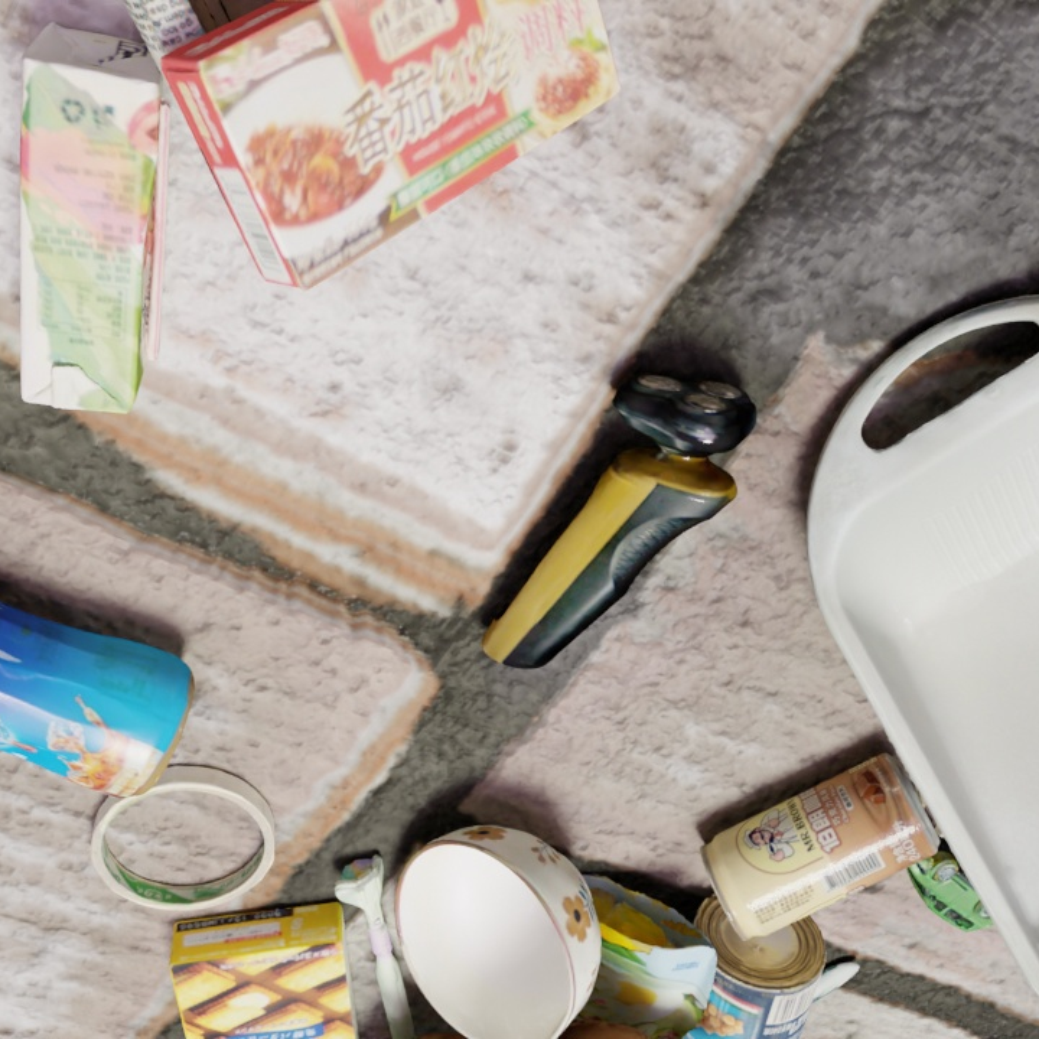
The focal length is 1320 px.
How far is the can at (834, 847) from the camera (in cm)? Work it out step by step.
Endpoints: (714, 895), (919, 795)
Physical span ≈ 12.1 cm
Span in pixels = √((919 − 714)² + (895 − 795)²) = 228 px
Distance from the camera = focal length × physical span ÷ span in pixels = 1320 × 12.1 ÷ 228 = 70.1 cm
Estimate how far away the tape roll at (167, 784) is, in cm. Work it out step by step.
Endpoints: (90, 837), (276, 837)
Physical span ≈ 9.1 cm
Span in pixels = 276 − 90 = 186 px
Distance from the camera = focal length × physical span ÷ span in pixels = 1320 × 9.1 ÷ 186 = 64.6 cm
